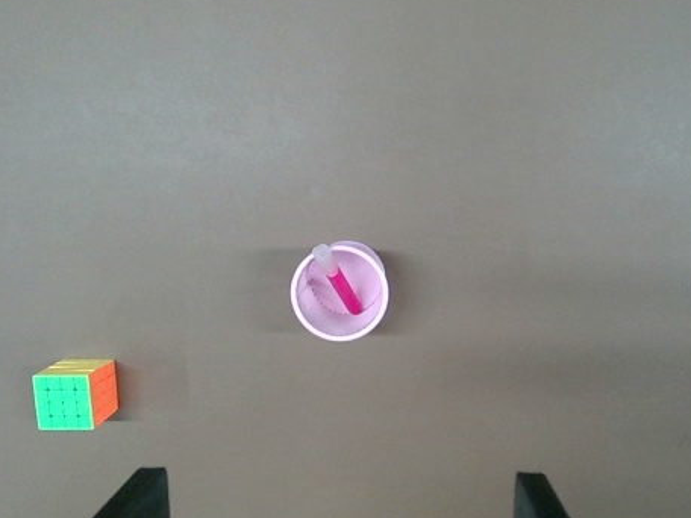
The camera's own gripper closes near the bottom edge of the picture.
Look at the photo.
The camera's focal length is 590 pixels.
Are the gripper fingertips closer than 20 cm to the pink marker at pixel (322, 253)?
no
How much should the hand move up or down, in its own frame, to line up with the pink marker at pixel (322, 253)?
5.9 cm up
